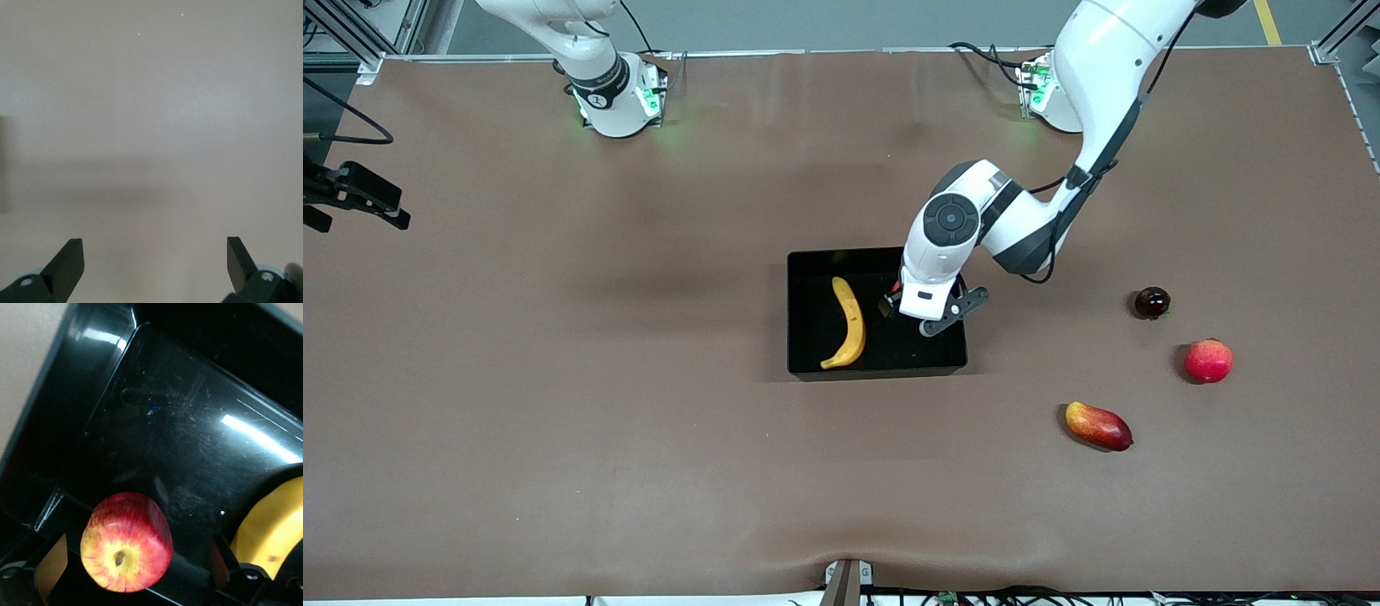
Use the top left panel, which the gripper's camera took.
point (168, 265) observed depth: 64.8 cm.
depth of point (191, 127): 60.5 cm.
point (291, 191) camera distance: 60.0 cm.
lens-to-point (282, 169) distance: 59.7 cm.
point (43, 62) distance from lens: 61.9 cm.
